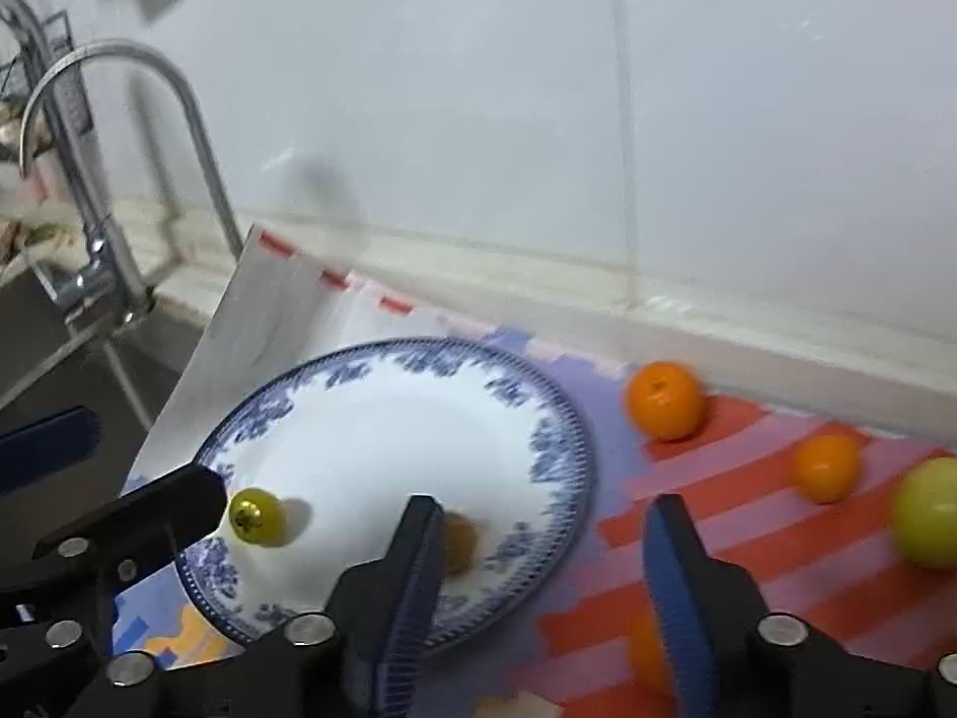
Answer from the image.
If a tool sweeps the green fruit at (938, 513) leftward in the camera image, does the green fruit at (938, 513) get closer to the orange at (667, 404)?
Answer:
yes
If you stood facing the lens, would the green fruit at (938, 513) be on your right compared to the orange at (667, 404)?
Answer:
no
With scissors working up from the picture's bottom, which of the green fruit at (938, 513) or the orange at (667, 404) do they reach first?
Answer:
the green fruit
